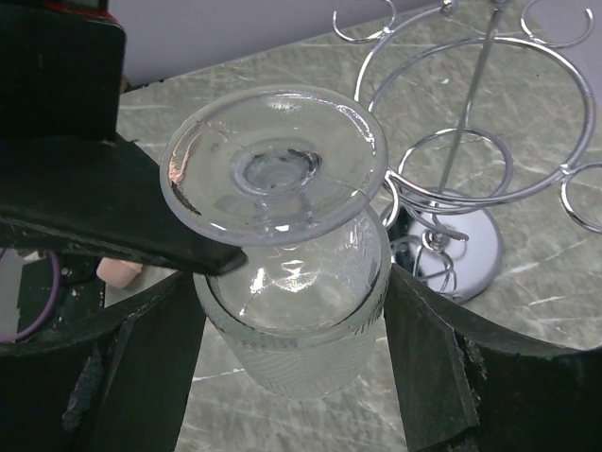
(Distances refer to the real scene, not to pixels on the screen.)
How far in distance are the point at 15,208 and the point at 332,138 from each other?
3.28 inches

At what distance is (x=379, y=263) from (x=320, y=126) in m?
0.046

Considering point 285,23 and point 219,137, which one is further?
point 285,23

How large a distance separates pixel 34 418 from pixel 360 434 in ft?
1.256

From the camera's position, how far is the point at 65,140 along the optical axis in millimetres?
126

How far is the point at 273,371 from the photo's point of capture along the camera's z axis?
124 mm

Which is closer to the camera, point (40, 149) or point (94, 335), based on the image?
point (94, 335)

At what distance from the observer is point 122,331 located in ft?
0.270

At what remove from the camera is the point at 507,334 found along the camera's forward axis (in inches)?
3.10

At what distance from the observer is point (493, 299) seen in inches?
16.12

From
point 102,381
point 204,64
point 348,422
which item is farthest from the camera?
point 204,64

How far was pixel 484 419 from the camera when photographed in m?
0.064

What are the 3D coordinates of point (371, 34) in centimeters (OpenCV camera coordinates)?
(11.9, -32.1, 61.6)

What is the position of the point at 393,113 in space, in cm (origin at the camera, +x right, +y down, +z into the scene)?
(13.6, -16.5, 54.0)

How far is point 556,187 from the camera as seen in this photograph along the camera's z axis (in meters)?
0.449

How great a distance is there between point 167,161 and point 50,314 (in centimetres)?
51.6

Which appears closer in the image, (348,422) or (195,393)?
(348,422)

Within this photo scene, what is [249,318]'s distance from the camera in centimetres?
11.1

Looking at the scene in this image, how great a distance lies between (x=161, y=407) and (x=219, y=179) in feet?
0.212

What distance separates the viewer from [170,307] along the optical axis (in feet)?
0.356

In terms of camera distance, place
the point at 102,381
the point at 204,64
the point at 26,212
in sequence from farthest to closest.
the point at 204,64
the point at 26,212
the point at 102,381

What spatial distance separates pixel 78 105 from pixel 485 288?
1.369ft

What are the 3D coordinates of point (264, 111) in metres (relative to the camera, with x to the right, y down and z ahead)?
(-0.011, -0.033, 0.108)
